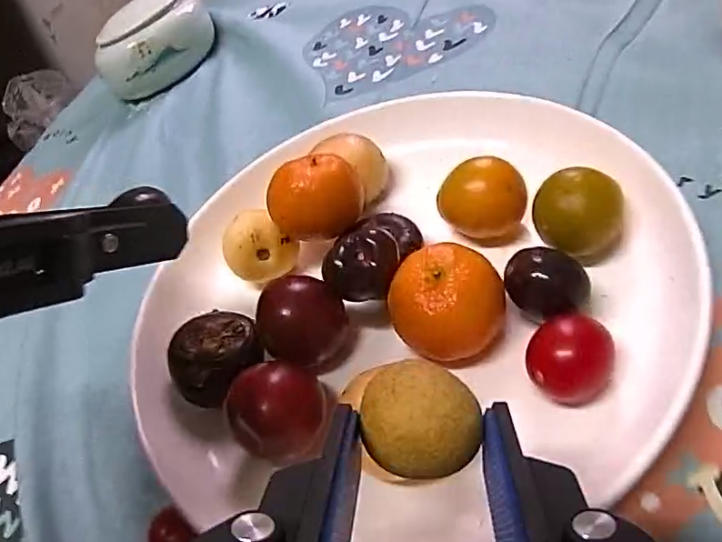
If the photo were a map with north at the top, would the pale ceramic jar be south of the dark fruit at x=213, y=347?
no

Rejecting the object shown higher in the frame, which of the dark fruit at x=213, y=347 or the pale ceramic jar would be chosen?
the dark fruit

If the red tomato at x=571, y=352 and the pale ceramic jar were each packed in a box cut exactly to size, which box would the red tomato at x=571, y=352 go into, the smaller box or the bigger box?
the smaller box

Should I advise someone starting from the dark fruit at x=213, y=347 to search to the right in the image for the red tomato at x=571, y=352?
yes

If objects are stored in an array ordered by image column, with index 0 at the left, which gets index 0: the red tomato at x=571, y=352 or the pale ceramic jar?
the pale ceramic jar

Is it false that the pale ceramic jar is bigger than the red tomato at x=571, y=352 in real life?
no

